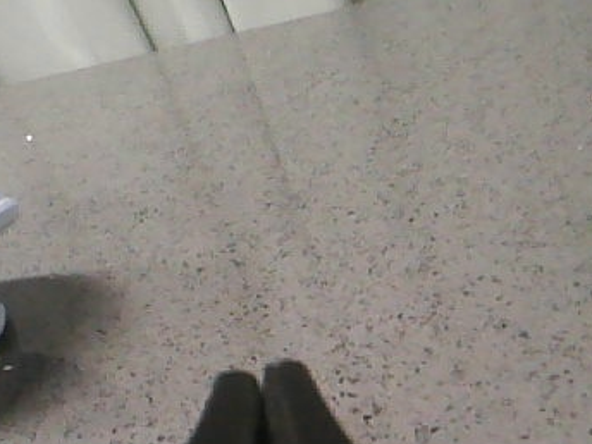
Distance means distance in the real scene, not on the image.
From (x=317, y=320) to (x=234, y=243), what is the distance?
8.2cm

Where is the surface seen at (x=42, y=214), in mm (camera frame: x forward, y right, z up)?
(487, -148, 5)

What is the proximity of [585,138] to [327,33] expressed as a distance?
0.835 ft

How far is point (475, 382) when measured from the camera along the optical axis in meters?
0.272

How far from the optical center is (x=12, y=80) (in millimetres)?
758

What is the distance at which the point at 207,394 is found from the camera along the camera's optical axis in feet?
1.014

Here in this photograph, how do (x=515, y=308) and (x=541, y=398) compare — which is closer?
(x=541, y=398)

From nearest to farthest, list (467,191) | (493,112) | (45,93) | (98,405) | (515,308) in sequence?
(515,308) < (98,405) < (467,191) < (493,112) < (45,93)

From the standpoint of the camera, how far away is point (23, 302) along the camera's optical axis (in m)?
0.409

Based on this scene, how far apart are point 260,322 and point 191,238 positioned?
0.087 metres

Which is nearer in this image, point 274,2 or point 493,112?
point 493,112

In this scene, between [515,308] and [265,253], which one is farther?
[265,253]

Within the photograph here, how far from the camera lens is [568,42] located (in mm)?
452

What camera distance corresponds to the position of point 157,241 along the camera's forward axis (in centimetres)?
41.6

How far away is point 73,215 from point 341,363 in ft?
0.752

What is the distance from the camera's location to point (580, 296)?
0.290 meters

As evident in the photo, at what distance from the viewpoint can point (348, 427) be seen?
0.899 feet

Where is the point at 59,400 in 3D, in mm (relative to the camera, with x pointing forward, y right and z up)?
(336, -95, -71)

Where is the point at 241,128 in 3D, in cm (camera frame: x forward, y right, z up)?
(49.6, -3.2, 5.6)

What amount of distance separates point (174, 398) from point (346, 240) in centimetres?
10.2

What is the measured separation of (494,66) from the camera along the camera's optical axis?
0.457 m

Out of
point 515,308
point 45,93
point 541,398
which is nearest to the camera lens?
point 541,398

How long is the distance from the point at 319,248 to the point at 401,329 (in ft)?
0.234
